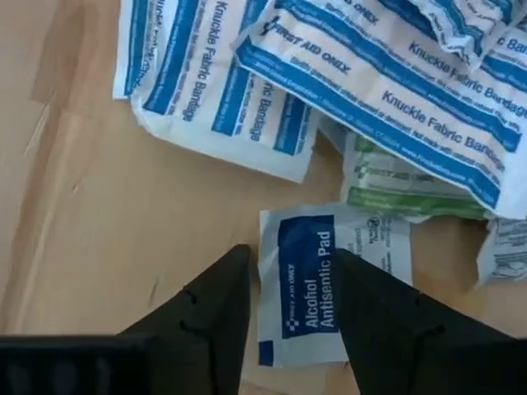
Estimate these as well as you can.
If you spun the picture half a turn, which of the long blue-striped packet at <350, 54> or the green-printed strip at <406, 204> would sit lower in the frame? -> The long blue-striped packet
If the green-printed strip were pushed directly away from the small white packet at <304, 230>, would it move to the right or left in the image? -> Right
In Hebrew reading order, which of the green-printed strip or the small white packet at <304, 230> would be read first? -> The green-printed strip
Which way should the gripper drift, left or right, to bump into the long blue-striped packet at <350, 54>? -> Right
